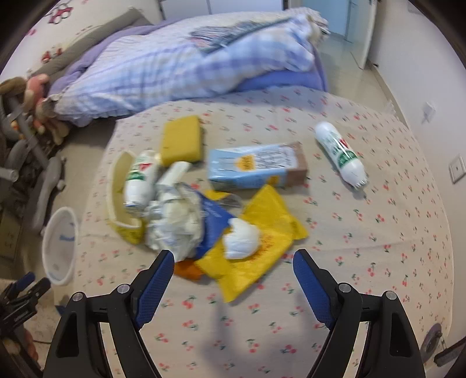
<question>1.8 cm wide hole, the white tissue wad at <241, 242> pass or not</question>
<answer>No.</answer>
<question>Say how far the white bottle at <350, 167> is from the yellow bag at <266, 211>. No need to be exact.</question>
<answer>Around 13 cm.</answer>
